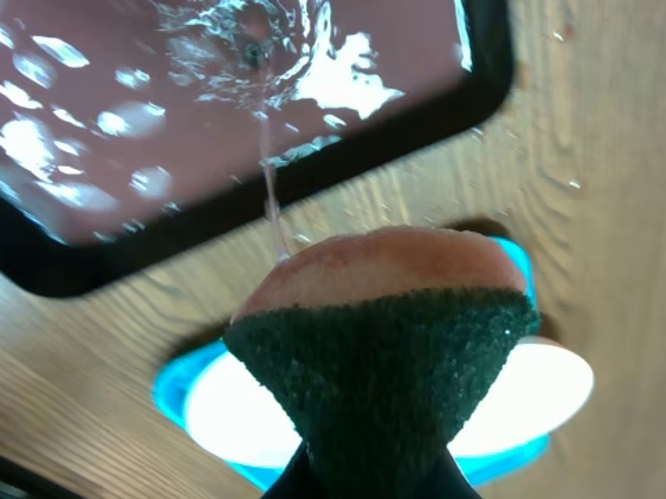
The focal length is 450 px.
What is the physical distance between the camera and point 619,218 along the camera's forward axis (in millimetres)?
345

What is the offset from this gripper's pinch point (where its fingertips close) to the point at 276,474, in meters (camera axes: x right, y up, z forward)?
(-0.064, -0.197, 0.370)

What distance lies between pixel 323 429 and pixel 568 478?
0.772 meters

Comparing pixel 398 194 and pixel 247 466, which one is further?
pixel 247 466

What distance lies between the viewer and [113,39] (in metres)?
0.210

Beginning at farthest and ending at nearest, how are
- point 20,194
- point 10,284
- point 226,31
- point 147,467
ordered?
point 147,467 > point 10,284 > point 20,194 > point 226,31

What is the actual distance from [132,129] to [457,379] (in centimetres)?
21.9

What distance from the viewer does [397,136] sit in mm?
244

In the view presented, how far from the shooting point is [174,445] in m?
0.412

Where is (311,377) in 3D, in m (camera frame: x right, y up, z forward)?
(-0.003, -0.021, 0.073)

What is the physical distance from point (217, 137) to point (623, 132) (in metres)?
0.268

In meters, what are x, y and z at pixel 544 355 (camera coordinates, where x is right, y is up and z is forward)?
(0.193, -0.097, 0.394)

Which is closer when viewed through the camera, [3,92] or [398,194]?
[3,92]

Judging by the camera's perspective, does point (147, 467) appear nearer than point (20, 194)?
No

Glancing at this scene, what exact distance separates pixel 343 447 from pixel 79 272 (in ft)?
0.788

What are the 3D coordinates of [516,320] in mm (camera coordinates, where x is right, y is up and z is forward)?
(31, -12, 74)

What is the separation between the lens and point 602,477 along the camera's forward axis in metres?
0.699

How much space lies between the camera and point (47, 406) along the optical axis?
0.352m

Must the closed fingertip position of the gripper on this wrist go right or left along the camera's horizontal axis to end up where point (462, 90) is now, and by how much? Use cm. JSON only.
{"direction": "right", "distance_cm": 6.5}

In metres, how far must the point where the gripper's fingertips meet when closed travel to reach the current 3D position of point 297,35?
0.189

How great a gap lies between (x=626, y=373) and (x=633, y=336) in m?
0.075

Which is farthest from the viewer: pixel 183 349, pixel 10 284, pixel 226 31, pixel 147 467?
pixel 147 467

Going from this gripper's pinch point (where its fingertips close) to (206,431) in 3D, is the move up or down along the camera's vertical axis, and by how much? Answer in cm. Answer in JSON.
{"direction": "down", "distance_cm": 11.5}

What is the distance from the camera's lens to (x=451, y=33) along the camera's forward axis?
231 mm

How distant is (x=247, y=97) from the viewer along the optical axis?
0.236m

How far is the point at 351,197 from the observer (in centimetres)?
28.8
